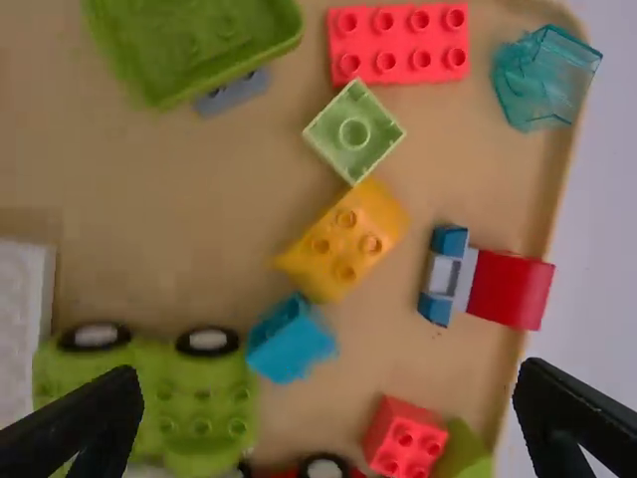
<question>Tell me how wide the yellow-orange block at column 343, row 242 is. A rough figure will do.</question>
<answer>Roughly 3 centimeters.</answer>
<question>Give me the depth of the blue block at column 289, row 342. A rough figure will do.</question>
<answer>Roughly 17 centimeters.</answer>
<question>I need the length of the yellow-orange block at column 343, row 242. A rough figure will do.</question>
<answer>Roughly 6 centimeters.</answer>
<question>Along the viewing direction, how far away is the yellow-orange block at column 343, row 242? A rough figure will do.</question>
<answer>Roughly 17 centimeters.</answer>
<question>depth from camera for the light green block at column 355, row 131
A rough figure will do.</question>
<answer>Roughly 17 centimeters.</answer>
